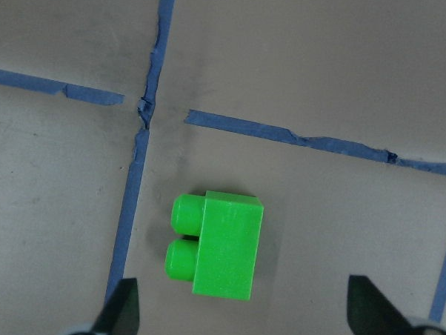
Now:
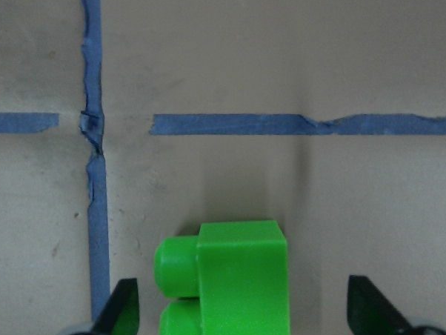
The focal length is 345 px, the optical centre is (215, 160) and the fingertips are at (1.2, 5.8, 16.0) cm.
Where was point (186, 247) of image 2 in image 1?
[197, 200]
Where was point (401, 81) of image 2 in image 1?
[358, 120]
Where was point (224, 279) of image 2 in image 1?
[219, 225]
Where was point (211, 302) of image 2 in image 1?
[206, 240]
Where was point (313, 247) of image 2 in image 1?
[279, 221]
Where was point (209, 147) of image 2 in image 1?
[222, 139]
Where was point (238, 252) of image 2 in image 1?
[231, 209]
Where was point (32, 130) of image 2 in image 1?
[103, 103]
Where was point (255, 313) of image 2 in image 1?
[234, 253]
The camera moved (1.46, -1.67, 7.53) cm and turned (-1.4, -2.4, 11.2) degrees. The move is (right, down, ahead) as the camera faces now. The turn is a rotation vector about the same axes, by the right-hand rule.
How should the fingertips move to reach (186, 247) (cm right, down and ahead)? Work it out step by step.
In image 1: (197, 200)
Lens distortion: small
Corrected for the turn = (197, 200) rotated by (1.4, 2.4, -11.2) degrees = (219, 193)
Shift in y = 193 - 247 = -54 px
Pixels from centre = 193 - 160 = 33 px
Depth = (focal length · move down - pixels from centre · move ahead) / shift = (345 · (-1.67) - 33 · 7.53) / (-54) = (-576.15 - 248.49) / (-54) = -824.64 / (-54) = 15.3 cm
Right of the camera = (x - centre x) · depth / focal length = (186 - 215) · 15.3 / 345 = -1.3 cm
Down from the camera = (y - centre y) · depth / focal length = (247 - 160) · 15.3 / 345 = 3.9 cm
From the fingertips = (right, down, depth) - fingertips = (-1.3, 3.9, 15.3) - (1.2, 5.8, 16.0) = (-2.5, -1.9, -0.7) cm
Between the fingers? no
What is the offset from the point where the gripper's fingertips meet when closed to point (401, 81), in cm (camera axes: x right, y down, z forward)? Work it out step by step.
In image 1: (358, 120)
Lens distortion: small
Corrected for the turn = (358, 120) rotated by (1.4, 2.4, -11.2) degrees = (364, 82)
Shift in x = 364 - 401 = -37 px
Pixels from centre = 364 - 215 = 149 px
Depth = (focal length · move right - pixels from centre · move ahead) / shift = (345 · 1.46 - 149 · 7.53) / (-37) = (503.7 - 1121.97) / (-37) = -618.27 / (-37) = 16.7 cm
Right of the camera = (x - centre x) · depth / focal length = (401 - 215) · 16.7 / 345 = 9.0 cm
Down from the camera = (y - centre y) · depth / focal length = (81 - 160) · 16.7 / 345 = -3.8 cm
From the fingertips = (right, down, depth) - fingertips = (9.0, -3.8, 16.7) - (1.2, 5.8, 16.0) = (7.8, -9.6, 0.7) cm
Between the fingers? no
